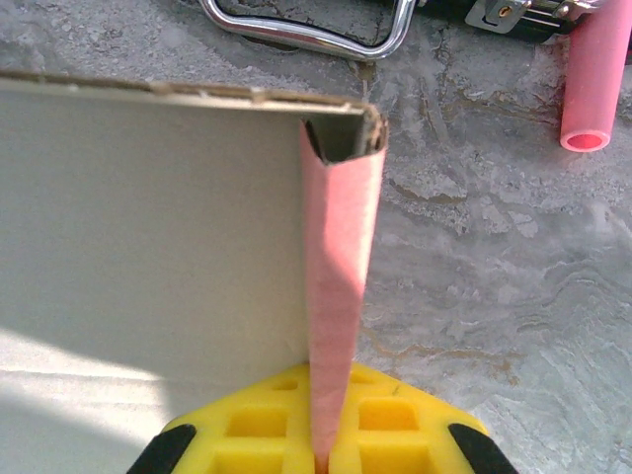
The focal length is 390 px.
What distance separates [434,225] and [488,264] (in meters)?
0.031

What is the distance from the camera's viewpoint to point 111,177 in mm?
77

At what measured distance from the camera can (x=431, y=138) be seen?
0.645ft

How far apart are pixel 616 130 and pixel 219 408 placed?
26.0 cm

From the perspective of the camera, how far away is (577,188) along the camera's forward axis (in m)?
0.204

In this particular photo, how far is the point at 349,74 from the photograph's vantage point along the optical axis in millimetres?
199

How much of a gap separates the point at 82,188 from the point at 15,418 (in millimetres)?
97

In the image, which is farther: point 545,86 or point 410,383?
point 545,86

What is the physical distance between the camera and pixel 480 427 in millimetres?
63

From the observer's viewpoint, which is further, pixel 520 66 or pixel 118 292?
pixel 520 66

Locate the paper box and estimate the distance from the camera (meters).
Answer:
(341, 248), 0.052 meters

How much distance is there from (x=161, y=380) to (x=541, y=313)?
0.165 meters

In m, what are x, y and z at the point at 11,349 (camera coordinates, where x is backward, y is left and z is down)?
(-0.109, 0.087, 0.032)

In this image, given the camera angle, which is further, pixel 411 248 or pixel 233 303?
pixel 411 248

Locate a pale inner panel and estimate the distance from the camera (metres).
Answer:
[149, 227], 0.084 metres

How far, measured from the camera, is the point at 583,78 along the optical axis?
200 millimetres

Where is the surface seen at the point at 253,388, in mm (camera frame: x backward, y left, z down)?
(-78, 13, 31)

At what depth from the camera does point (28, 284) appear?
0.311 feet

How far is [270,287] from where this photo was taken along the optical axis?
0.295 feet
